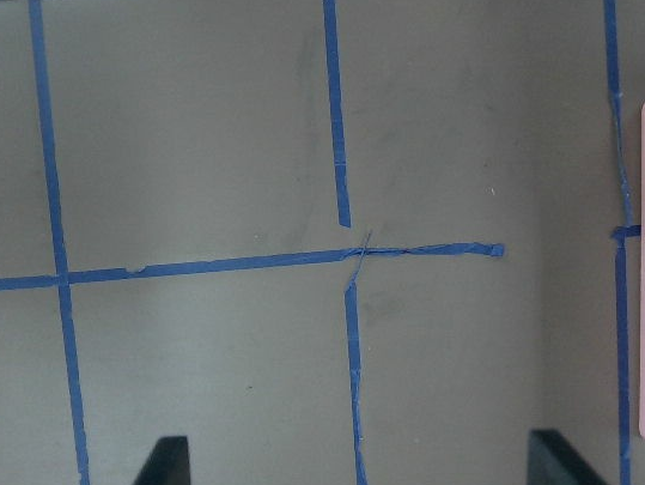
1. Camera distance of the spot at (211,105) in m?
0.462 m
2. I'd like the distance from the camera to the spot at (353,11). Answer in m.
0.461 m
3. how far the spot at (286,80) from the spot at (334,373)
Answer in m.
0.252 m
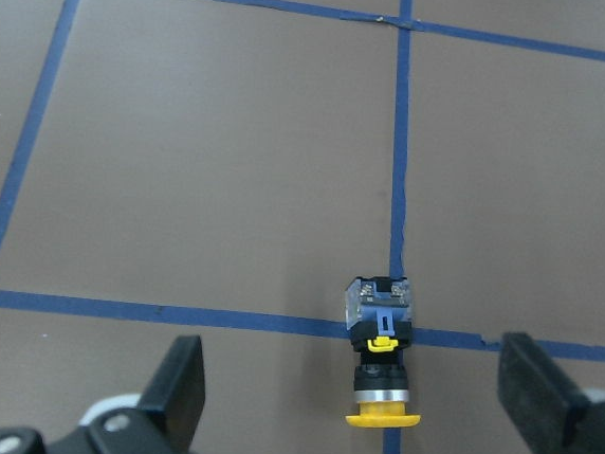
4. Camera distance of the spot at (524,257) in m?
0.320 m
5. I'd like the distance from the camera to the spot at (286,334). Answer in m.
0.289 m
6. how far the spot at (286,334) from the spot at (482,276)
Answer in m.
0.131 m
